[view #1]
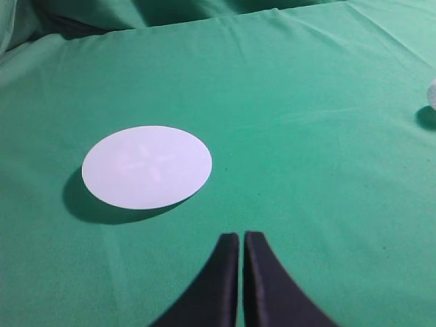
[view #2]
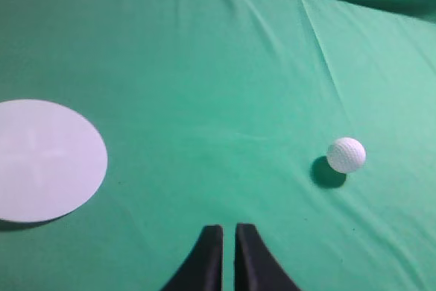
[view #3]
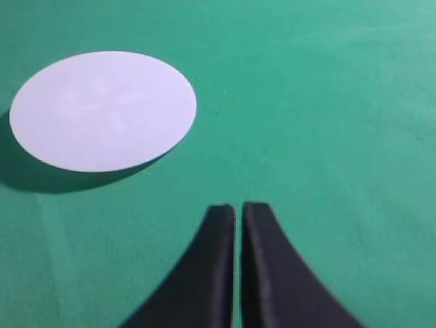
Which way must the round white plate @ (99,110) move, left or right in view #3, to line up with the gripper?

Right

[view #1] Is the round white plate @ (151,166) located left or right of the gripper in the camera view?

Left

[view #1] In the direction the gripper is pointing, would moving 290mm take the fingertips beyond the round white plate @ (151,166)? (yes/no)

Yes

